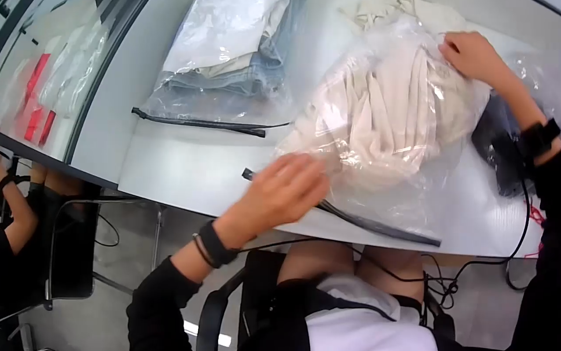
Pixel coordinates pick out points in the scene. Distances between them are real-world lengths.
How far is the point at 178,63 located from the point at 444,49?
0.40 metres

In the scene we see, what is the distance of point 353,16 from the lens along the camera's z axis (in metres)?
0.44

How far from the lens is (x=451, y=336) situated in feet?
1.23

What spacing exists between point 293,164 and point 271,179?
2.9 cm

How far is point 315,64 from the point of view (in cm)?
43.7

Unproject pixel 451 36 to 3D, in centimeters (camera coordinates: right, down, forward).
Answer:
(22.7, -19.0, 27.8)

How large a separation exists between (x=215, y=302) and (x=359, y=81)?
0.46m

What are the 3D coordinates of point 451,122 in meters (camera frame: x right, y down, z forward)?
(0.224, -0.071, 0.301)

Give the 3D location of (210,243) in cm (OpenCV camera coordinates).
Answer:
(-8.7, 8.4, 31.9)

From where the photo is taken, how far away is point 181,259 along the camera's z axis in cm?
31.3

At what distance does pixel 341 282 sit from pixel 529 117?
1.325ft

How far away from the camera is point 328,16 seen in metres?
0.47

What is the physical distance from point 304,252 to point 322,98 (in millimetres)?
363

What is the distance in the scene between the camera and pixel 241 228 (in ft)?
1.01

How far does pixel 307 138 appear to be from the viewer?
1.102 ft

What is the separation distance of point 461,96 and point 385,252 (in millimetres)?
392

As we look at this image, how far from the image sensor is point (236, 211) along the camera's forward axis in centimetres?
30.9

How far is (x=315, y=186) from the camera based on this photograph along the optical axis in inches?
11.39
